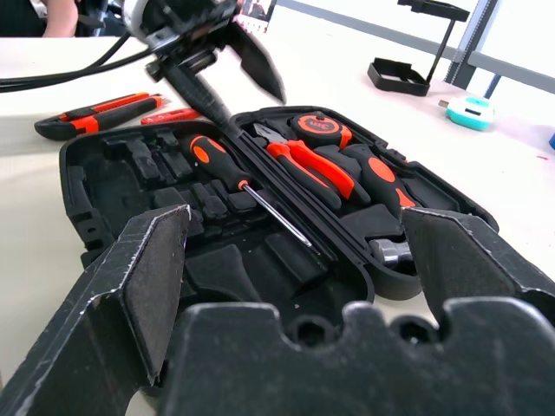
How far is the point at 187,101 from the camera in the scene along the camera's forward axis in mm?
255

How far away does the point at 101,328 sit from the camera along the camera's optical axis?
0.06 meters

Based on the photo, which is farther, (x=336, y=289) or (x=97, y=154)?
(x=97, y=154)

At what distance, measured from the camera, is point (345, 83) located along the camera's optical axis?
1.941 ft

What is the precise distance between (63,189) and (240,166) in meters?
0.13

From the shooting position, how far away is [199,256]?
208 mm

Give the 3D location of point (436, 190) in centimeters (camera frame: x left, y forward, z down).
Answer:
(-14.1, 29.4, -1.4)

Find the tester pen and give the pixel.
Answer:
(169, 115)

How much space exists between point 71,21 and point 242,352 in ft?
4.02

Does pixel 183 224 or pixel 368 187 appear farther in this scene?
pixel 368 187

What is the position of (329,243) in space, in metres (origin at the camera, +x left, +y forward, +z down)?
(-0.037, 0.224, 0.024)

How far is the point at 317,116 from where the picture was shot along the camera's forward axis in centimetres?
38.2

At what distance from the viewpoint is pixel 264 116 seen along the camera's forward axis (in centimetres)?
37.2

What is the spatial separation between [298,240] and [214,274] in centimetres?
6.3

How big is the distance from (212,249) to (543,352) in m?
0.19

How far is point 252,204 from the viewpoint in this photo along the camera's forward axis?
252 millimetres

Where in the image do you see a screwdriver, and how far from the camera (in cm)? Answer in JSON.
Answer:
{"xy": [227, 173], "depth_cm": 27.8}

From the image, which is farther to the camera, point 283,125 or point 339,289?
point 283,125

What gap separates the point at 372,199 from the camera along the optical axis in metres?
0.28
